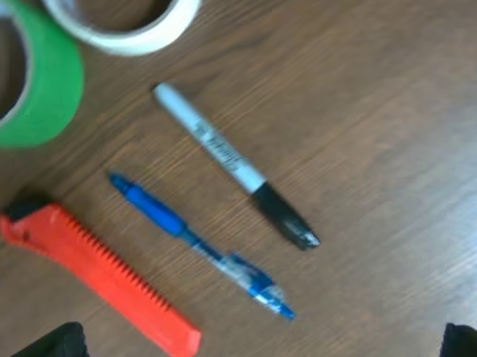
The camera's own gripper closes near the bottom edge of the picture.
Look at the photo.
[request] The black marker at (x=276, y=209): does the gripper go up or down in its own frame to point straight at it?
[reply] down
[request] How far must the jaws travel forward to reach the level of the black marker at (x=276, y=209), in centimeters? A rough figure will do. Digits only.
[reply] 17
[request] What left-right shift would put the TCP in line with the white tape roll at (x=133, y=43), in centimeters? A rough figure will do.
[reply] 8 left
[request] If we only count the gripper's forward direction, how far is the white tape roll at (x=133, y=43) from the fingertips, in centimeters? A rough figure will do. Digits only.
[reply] 19
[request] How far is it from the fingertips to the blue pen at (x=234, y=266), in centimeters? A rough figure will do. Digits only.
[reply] 19
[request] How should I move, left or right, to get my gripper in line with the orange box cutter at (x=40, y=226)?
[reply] left
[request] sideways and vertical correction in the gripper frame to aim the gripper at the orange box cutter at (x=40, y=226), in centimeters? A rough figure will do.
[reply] 14 left and 6 down
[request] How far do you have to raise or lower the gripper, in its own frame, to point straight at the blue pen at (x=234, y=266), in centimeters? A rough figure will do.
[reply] 9 down
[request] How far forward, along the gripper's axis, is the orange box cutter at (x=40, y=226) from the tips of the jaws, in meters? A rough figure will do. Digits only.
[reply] 0.16
